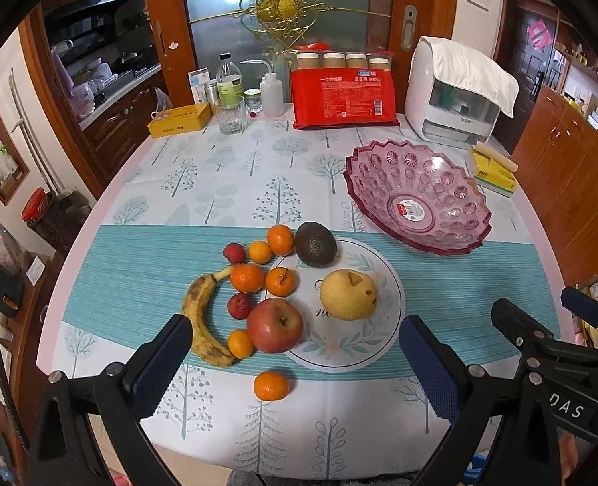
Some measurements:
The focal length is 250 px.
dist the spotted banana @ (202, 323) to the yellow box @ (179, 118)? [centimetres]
Approx. 58.4 centimetres
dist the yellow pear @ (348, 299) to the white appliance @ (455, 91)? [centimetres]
Approx. 58.1 centimetres
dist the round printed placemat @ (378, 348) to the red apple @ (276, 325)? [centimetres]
Approx. 14.1 centimetres
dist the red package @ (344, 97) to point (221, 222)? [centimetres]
Approx. 42.3 centimetres
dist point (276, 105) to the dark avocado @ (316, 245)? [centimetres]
Approx. 48.7 centimetres
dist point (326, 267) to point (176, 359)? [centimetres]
Approx. 28.5 centimetres
